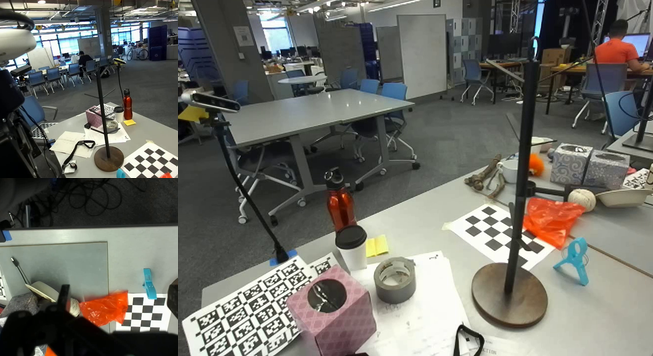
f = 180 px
Say the depth of the checkerboard sheet located at (144, 312).
Options: 1133 millimetres | 750 millimetres | 2584 millimetres | 1711 millimetres
Answer: 750 millimetres
Which sits closer to the camera, pixel (92, 217) or pixel (143, 225), in this frame?
Options: pixel (143, 225) | pixel (92, 217)
Answer: pixel (143, 225)
Camera-to-pixel (114, 339) range?
Options: 80 millimetres | 158 millimetres
Answer: 80 millimetres
Is pixel (55, 305) less than 230 millimetres away from where the picture was taken?
Options: Yes | No
Answer: Yes
How far into the scene is pixel (47, 234), counting from the camera?
Options: 945 millimetres | 424 millimetres | 633 millimetres | 1411 millimetres
Answer: 633 millimetres
If I'm looking through this camera, how far away is pixel (33, 243)?
Options: 1039 millimetres | 653 millimetres
Answer: 653 millimetres
